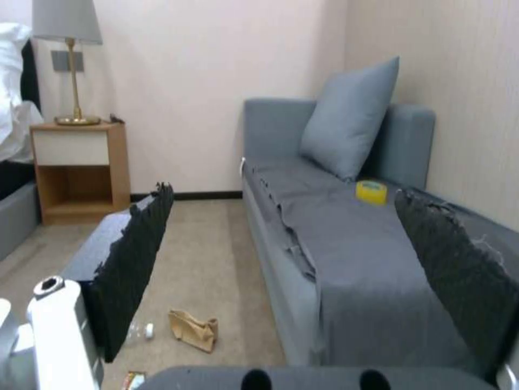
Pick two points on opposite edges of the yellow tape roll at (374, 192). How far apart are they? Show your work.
True size: about 11.6 cm
Edges: (356, 189), (386, 195)
Size in the image = sqrt((386 - 356)^2 + (195 - 189)^2) = 31 px
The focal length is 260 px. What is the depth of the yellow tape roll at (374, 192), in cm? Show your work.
Distance from the camera = focal length * true size / size in the image = 260 * 11.6 / 31 = 97.3 cm
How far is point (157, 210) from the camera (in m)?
0.100
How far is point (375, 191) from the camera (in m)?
1.032
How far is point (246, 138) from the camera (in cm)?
183.1
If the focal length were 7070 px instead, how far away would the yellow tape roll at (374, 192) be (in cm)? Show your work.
Distance from the camera = focal length * true size / size in the image = 7070 * 11.6 / 31 = 2645.5 cm
